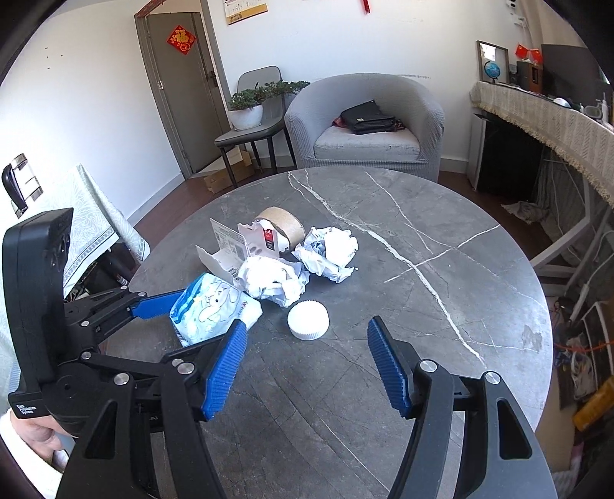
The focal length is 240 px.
Q1. depth of point <175, 184>
Give it in cm.
A1. 207.2

Q2. Say the depth of point <408, 399>. Give it in cm.
A2. 6.3

Q3. Please tell me the depth of point <329, 453> as seen from the camera. Give it in cm.
A3. 10.6

Q4. Find the distance between point <271, 392> and the camera. Give it in cm.
A4. 14.3

Q5. From the camera's point of view, is point <407, 193> or point <426, 264> farther away?
A5. point <407, 193>

Q6. How distant is point <408, 399> from point <217, 362>? Give it in cm.
A6. 7.0

Q7. How far is point <217, 362> from where the picture was taken? Give it in cm.
A7. 7.9

